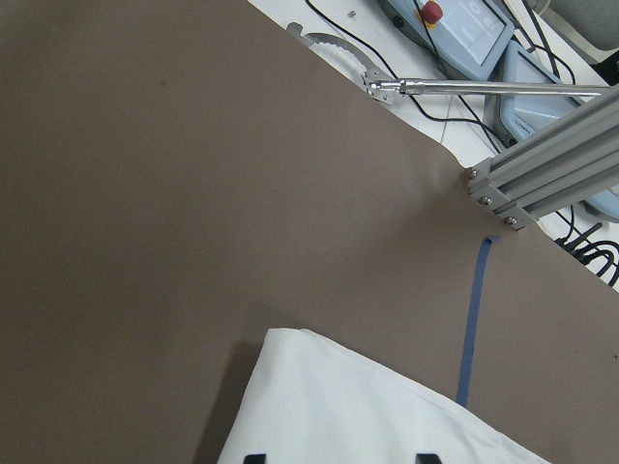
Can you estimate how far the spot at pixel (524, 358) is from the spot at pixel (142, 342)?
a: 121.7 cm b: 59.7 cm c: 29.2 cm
c
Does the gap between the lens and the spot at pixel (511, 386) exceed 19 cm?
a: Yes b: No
a
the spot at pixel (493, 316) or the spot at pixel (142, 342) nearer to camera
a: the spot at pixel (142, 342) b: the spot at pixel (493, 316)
a
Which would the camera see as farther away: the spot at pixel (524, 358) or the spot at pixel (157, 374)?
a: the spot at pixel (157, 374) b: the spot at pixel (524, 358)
b
